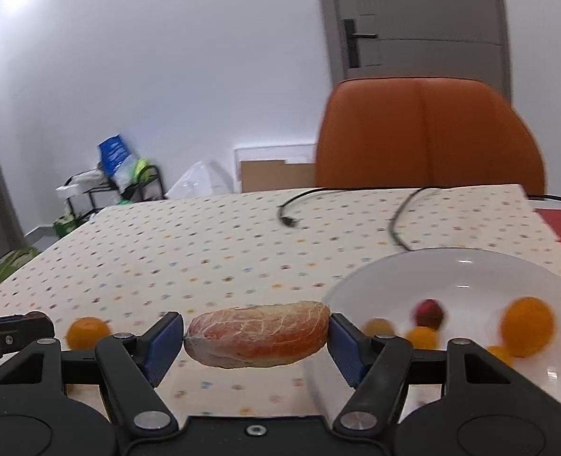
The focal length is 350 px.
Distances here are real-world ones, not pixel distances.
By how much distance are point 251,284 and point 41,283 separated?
27.5 cm

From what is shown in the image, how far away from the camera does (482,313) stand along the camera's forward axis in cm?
23.2

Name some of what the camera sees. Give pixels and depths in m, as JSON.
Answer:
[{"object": "orange", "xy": [87, 332], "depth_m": 0.234}]

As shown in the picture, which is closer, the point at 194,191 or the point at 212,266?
the point at 212,266

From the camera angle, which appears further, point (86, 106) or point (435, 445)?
point (86, 106)

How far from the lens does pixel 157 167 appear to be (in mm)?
1899

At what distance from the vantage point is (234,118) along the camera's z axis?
171.6 cm

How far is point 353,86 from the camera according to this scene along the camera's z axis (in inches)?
23.95

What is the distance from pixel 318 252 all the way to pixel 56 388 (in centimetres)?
31.7

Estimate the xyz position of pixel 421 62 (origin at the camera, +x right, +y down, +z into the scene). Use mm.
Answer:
(647, -748, 1389)

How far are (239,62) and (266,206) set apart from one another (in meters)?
1.353

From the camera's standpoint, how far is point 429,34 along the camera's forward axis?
1320mm

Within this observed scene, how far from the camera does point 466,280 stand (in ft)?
0.820

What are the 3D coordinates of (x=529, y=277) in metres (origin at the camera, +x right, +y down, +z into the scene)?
(0.195, 0.037, 0.223)

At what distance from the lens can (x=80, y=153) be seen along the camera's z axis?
2000 millimetres

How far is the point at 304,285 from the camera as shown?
313 mm

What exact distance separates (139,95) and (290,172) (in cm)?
94.9

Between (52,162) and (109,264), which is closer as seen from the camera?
(109,264)
